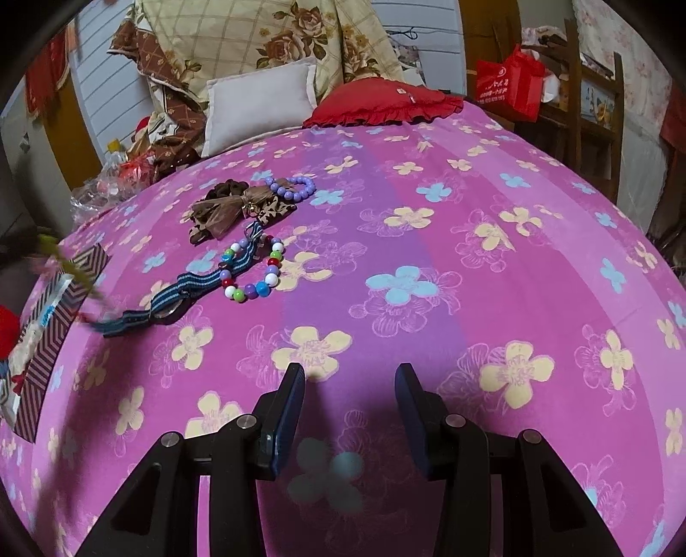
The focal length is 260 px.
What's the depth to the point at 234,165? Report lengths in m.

0.44 m

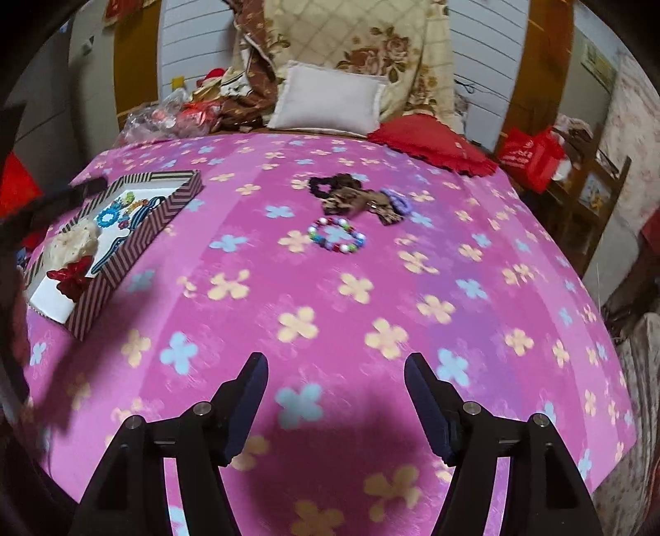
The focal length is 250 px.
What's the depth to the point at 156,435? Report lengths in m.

0.06 m

